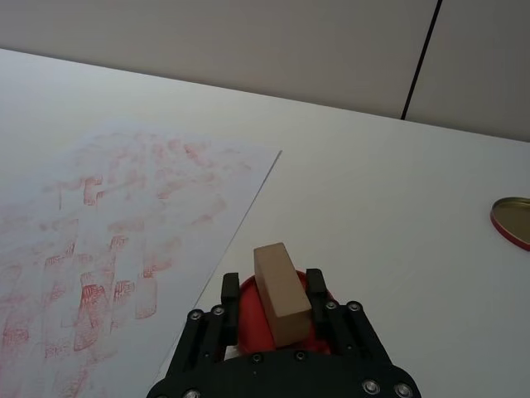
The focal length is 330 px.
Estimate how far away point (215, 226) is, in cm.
24.3
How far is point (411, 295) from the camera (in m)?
0.204
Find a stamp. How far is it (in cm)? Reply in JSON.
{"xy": [281, 283], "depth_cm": 15.5}
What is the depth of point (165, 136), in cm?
33.8
